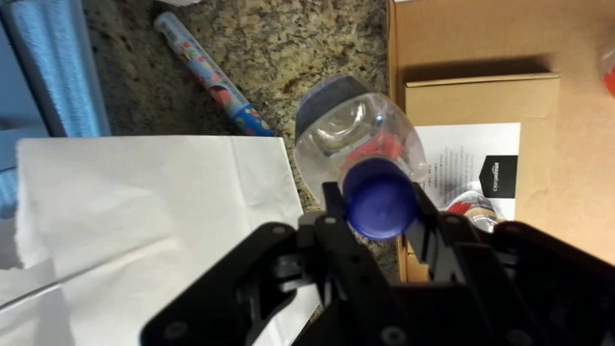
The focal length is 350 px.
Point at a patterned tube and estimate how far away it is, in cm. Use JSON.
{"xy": [215, 86], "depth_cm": 49.2}
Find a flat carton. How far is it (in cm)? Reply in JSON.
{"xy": [533, 105], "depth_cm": 39.6}
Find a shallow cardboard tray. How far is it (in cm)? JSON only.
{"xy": [480, 34], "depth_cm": 41.2}
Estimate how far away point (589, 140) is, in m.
0.41
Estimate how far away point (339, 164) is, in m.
0.20
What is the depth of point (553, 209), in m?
0.44
